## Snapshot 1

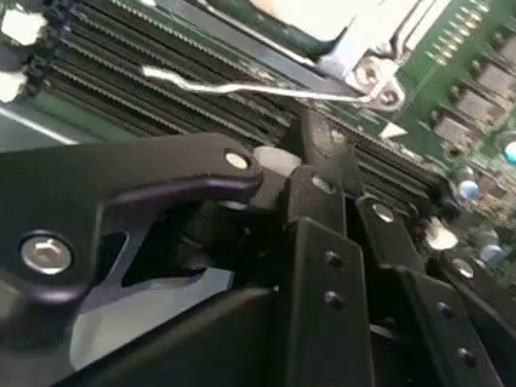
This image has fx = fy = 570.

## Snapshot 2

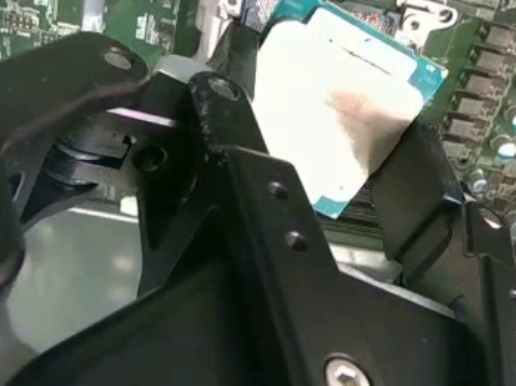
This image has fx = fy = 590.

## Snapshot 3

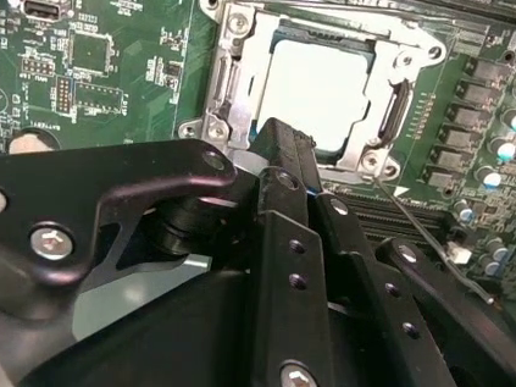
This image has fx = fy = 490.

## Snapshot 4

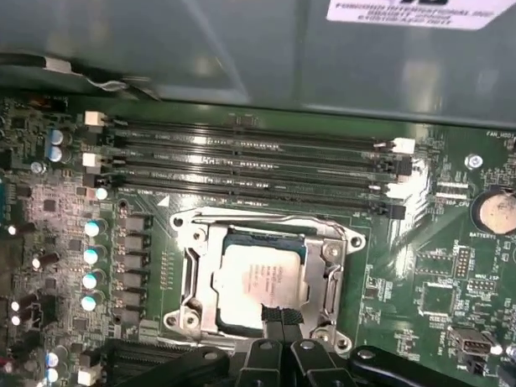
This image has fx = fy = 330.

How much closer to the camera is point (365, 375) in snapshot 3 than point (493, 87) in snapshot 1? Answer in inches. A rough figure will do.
4 inches
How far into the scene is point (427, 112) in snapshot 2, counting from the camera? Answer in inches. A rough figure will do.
roughly 10 inches
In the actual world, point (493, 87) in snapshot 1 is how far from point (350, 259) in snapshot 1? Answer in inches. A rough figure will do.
roughly 4 inches
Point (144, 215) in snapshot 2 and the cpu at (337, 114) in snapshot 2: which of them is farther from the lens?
the cpu at (337, 114) in snapshot 2
